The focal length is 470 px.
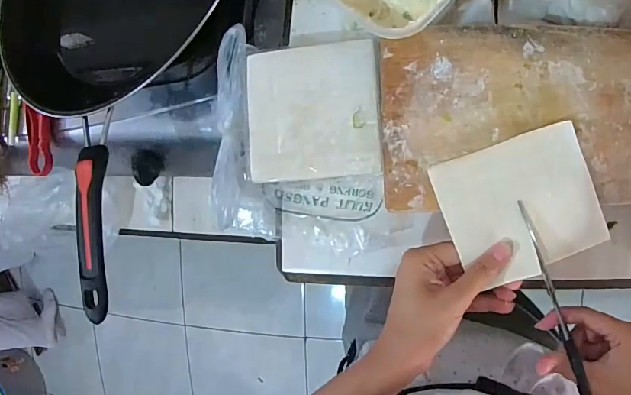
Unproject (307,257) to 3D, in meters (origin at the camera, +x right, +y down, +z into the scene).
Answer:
(-0.008, 0.051, 0.399)

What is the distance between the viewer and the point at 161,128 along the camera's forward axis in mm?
522

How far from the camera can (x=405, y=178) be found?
0.321 m

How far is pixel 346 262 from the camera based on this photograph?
1.292ft

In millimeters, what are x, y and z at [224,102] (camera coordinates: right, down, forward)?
(-87, -87, 428)

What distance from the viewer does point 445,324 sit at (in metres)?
0.293

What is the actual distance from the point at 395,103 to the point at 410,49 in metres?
0.041

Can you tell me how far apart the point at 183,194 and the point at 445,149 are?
1.412 feet

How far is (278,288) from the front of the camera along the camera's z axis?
1.374 m

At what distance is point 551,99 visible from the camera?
297mm

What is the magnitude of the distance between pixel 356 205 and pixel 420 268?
0.094 m

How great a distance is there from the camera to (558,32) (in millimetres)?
292

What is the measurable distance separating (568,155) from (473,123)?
0.231ft

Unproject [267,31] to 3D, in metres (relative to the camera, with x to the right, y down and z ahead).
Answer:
(-0.057, -0.175, 0.481)

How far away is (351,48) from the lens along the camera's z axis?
1.126ft

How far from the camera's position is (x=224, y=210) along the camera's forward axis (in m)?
0.455
